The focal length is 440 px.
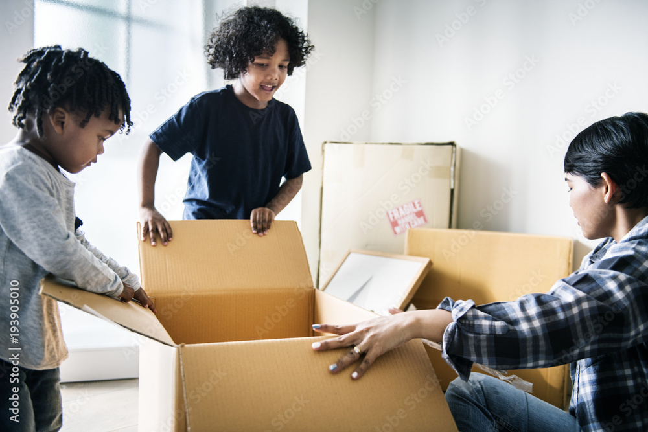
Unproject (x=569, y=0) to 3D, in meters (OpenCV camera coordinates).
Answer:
(0.79, -0.69, 1.43)

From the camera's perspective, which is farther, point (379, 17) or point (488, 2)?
point (379, 17)

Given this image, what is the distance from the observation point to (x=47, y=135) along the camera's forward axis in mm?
707

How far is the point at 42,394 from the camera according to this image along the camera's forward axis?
736mm

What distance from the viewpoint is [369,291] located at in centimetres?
166

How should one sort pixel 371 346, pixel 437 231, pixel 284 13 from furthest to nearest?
1. pixel 284 13
2. pixel 437 231
3. pixel 371 346

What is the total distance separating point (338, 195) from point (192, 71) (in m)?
0.79

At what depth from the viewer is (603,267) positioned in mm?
620

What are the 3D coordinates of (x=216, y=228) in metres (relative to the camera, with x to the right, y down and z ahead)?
(-0.26, 0.03, 1.09)

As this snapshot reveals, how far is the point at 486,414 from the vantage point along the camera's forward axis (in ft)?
2.42

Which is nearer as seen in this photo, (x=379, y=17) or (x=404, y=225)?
(x=404, y=225)

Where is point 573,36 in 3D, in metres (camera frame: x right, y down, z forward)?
(0.80, -0.58, 1.42)

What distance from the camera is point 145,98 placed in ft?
5.67

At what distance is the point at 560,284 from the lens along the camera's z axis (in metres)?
0.62

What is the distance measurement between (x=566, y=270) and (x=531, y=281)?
0.11 metres

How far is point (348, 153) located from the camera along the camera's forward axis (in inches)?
71.8

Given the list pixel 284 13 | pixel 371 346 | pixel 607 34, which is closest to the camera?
pixel 371 346

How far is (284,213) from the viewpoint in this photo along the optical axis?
2.06 meters

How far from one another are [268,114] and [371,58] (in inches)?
42.5

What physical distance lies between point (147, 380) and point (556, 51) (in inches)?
60.6

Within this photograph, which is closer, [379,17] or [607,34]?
[607,34]

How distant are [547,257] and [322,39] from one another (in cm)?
131

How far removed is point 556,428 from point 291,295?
602mm
